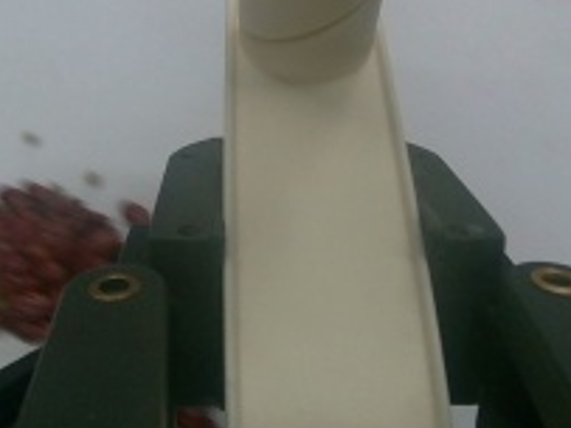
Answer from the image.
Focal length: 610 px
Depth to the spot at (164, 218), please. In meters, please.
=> About 0.083 m from the camera.
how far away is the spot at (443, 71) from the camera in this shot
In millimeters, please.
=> Maybe 279 mm.
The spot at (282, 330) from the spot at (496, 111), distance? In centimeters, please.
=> Roughly 21.8 cm in a straight line.
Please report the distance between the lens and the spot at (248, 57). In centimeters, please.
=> It's about 9.5 cm away.
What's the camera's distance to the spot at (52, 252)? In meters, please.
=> Somewhere near 0.207 m.
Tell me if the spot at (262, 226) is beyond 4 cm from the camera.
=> yes
